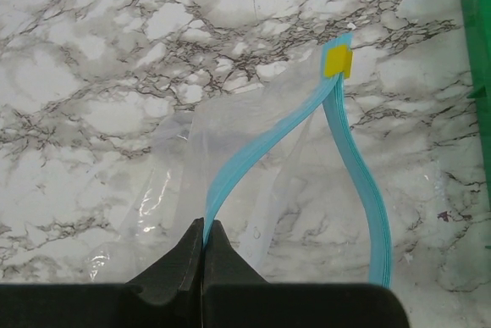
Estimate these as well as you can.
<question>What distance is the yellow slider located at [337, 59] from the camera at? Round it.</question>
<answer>15 centimetres.</answer>
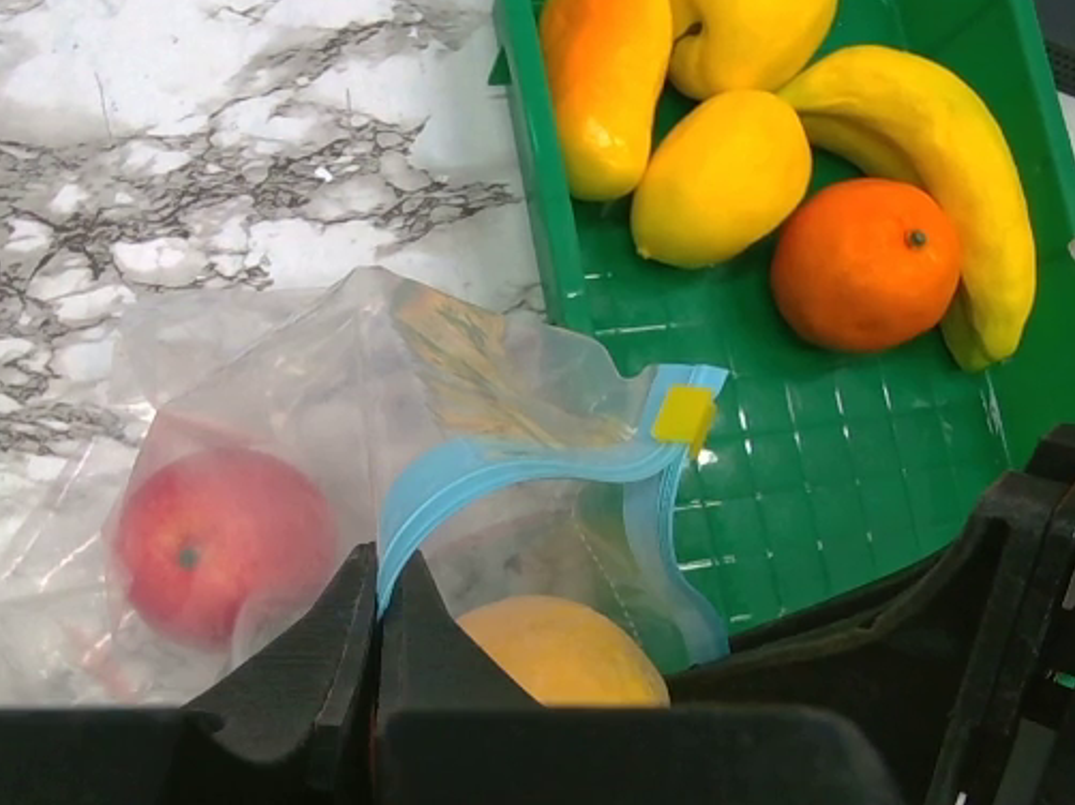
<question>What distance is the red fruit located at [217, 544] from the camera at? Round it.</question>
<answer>28 centimetres.</answer>
